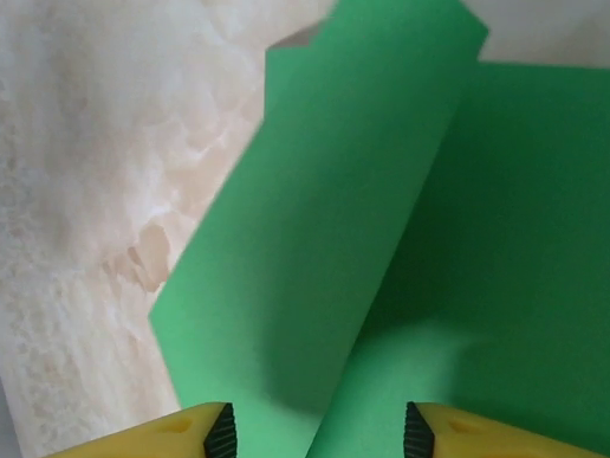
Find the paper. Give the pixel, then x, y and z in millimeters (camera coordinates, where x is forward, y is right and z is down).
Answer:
(507,257), at (80, 36, 5)

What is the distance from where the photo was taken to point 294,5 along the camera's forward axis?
0.348 feet

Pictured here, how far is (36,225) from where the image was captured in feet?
1.00

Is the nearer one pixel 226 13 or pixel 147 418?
pixel 226 13

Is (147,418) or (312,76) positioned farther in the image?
(147,418)

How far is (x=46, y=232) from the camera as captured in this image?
290 millimetres

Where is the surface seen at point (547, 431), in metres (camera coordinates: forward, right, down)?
(0.080, 0.044, 0.036)

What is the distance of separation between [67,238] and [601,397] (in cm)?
26.2

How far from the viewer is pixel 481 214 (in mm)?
82

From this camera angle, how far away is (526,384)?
0.267 ft

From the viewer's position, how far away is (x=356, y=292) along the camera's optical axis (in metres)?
0.11

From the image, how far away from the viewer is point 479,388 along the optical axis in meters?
0.09

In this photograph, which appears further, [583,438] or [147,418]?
[147,418]

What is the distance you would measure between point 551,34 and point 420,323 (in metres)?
0.06

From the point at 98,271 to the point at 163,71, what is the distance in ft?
0.41

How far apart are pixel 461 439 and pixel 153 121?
0.459 ft

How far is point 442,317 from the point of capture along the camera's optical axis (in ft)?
0.30

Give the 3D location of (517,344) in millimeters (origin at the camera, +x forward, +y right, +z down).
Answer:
(82, 38, 21)
